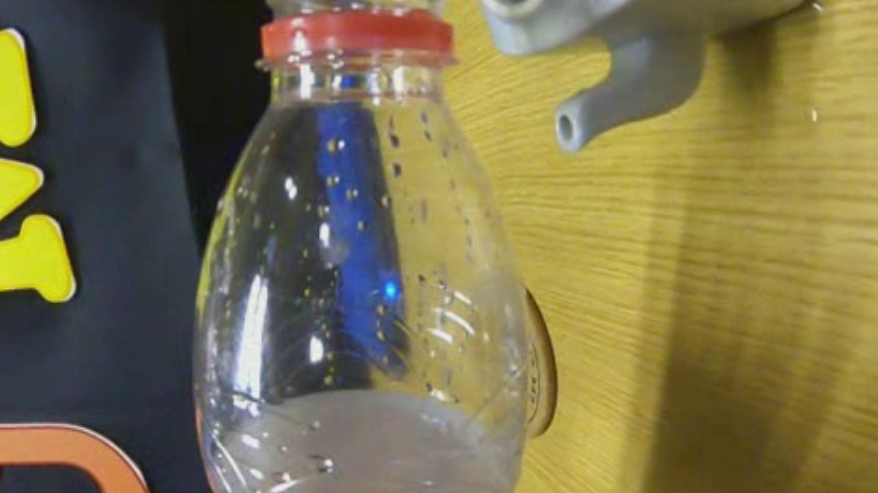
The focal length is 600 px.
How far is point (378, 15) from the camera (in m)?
0.083
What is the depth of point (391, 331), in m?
0.085
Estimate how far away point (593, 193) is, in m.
0.214
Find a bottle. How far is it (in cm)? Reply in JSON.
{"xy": [361, 368], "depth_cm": 8.5}
